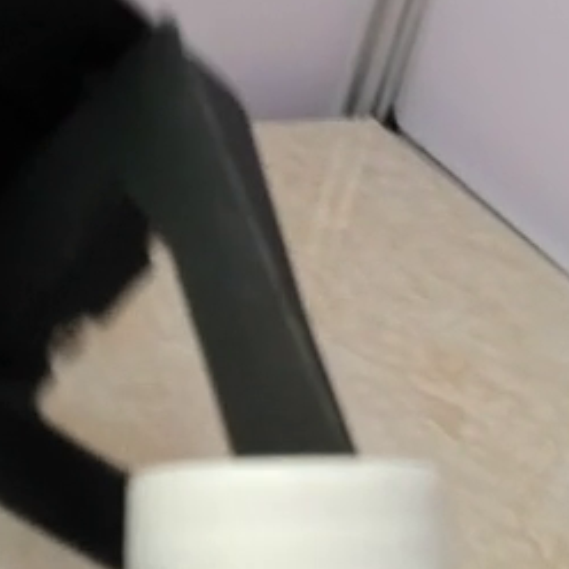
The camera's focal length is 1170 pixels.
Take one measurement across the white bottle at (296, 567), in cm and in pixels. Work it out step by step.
Actual span ≈ 2.4 cm
Edges: (127, 567), (441, 567)
Span in pixels = 441 − 127 = 314 px
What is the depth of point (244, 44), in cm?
94.4
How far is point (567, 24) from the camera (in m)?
0.857
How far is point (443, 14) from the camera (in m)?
0.976
